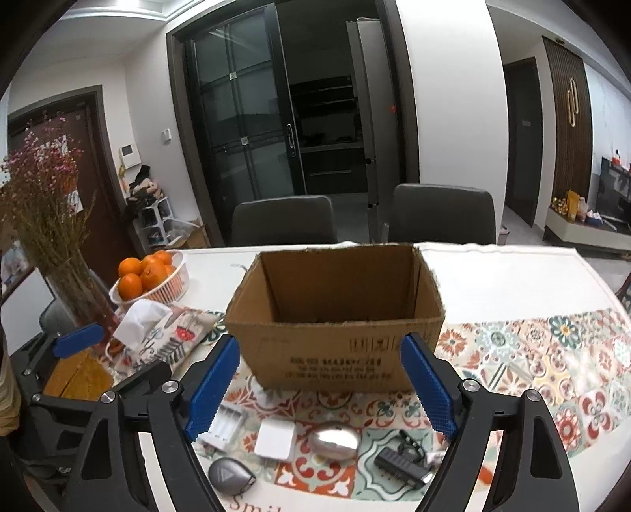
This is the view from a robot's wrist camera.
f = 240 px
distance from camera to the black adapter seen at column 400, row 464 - 18.8 centimetres.
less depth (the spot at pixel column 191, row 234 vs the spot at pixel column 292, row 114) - The spot at pixel column 292, row 114.
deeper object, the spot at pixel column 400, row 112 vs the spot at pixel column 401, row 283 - The spot at pixel column 400, row 112.
